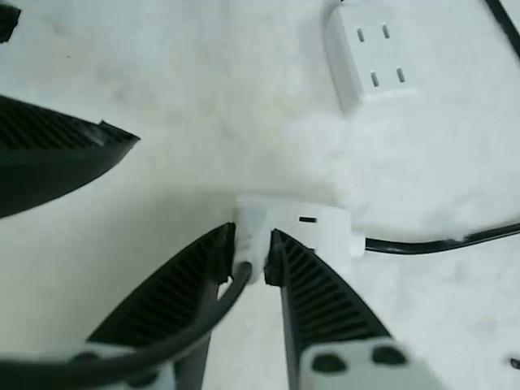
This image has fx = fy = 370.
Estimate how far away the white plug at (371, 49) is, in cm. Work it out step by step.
True span ≈ 2.9 cm
Endpoints: (329, 61), (404, 40)
Apparent span = √((404 − 329)² + (61 − 40)²) = 78 px
Distance from the camera = focal length × true span / apparent span = 370 × 2.9 / 78 = 13.8 cm
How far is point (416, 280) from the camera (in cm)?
14.0
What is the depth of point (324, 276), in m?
0.106
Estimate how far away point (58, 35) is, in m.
0.139
